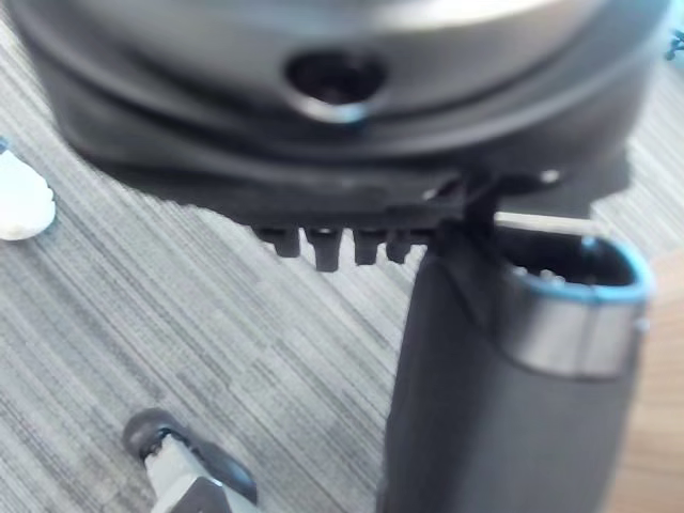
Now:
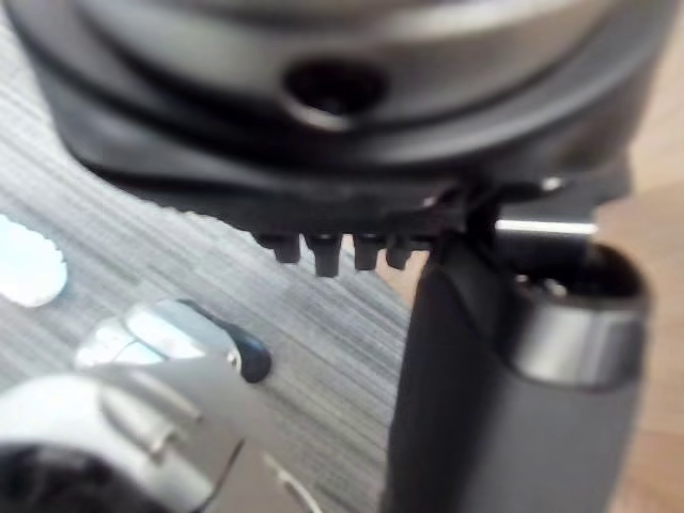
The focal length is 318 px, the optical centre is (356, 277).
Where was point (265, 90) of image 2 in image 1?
moved
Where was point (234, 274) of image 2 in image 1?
[278, 399]
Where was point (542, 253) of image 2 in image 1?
on the gripper
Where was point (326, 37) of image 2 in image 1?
moved
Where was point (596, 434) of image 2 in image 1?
moved
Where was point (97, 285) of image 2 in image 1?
[110, 394]
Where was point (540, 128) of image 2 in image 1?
moved
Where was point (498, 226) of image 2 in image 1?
moved
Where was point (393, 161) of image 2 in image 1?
moved
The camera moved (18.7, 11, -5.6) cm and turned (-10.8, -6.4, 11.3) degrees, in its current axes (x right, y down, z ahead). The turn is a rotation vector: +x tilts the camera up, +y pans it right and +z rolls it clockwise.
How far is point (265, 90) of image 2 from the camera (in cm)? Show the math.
Same point in image 1: it moved, so can't triangulate
Depth ≈ 4.0 cm
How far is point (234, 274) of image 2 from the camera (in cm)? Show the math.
Same point in image 1: (278, 399)
Lens distortion: small
With the camera's turn undone = (278, 399) rotated by (10.8, 6.4, -11.3) degrees = (336, 341)
Shift in x = 336 - 234 = 102 px
Pixels from centre = 336 - 356 = -20 px
Depth = (focal length * move right - pixels from centre * move ahead) / shift = (318 * 18.7 - (-20) * (-5.6)) / 102 = (5946.6 - 112) / 102 = 5834.6 / 102 = 57.2 cm
